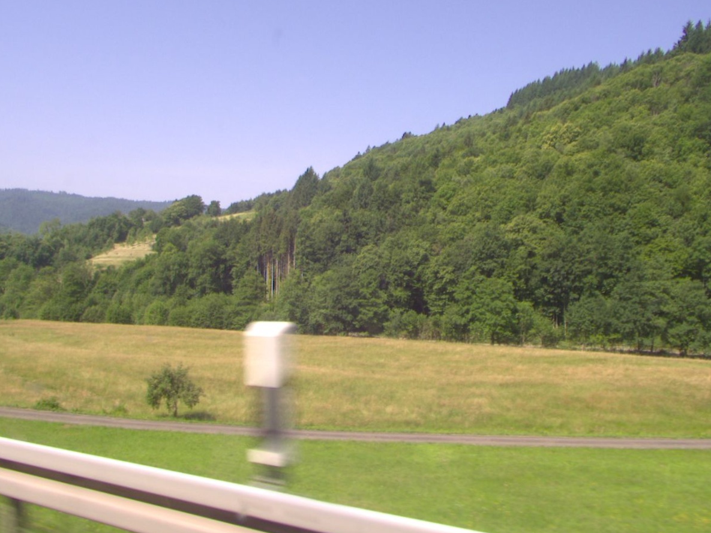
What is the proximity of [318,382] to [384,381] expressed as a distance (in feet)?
24.6

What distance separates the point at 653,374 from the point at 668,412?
920 inches

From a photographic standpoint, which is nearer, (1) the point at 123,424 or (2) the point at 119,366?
(1) the point at 123,424

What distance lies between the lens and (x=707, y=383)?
2634 inches

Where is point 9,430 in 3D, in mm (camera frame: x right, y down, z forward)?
(-24236, 10993, 39707)

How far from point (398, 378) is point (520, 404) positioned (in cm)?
1548

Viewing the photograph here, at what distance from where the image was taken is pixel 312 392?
195ft

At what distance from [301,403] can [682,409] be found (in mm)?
35371

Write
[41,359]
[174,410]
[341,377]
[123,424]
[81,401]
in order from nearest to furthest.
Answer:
[123,424], [174,410], [81,401], [341,377], [41,359]

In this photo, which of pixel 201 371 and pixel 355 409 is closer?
pixel 355 409

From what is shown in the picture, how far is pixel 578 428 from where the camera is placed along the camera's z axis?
4969 cm

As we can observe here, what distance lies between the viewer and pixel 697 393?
60908 mm

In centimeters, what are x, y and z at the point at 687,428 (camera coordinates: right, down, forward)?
(2807, 1321, 5049)

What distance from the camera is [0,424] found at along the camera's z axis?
4142 cm

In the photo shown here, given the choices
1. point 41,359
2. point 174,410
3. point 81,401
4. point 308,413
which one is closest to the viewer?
point 174,410

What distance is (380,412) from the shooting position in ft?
175

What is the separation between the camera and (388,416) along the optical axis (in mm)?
52139

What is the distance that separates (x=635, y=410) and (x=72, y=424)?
4868cm

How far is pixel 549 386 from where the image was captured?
210 feet

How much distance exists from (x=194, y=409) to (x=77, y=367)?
87.8ft

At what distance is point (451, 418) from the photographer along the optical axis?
2026 inches

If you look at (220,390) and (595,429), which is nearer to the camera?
(595,429)

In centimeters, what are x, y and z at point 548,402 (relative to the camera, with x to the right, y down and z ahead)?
(1857, 1264, 5700)
